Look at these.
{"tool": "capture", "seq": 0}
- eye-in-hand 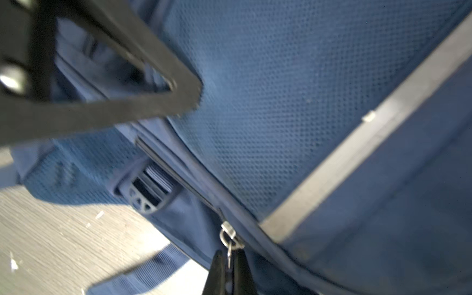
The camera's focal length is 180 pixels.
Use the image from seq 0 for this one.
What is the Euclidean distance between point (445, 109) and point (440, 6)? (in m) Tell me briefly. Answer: About 0.034 m.
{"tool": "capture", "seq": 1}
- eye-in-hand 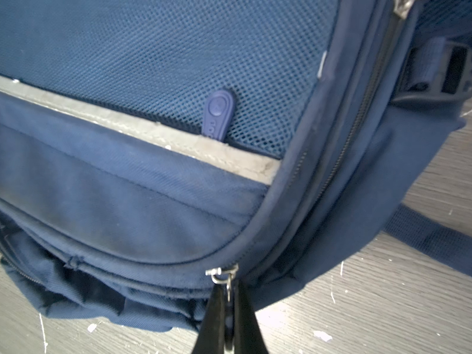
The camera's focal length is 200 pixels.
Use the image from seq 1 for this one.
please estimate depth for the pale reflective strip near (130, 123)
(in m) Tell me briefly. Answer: 0.090 m or so.
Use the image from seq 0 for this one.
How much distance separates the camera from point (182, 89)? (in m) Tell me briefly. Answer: Roughly 0.078 m.
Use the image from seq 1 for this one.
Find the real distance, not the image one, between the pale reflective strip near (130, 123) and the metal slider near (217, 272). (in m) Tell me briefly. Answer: Approximately 0.073 m.
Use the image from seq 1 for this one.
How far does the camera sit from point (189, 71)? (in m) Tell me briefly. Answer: Estimated at 0.084 m.
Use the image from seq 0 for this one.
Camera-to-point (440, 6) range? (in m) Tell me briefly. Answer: Depth: 0.069 m.
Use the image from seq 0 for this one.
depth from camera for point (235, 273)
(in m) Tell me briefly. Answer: Roughly 0.074 m from the viewpoint.
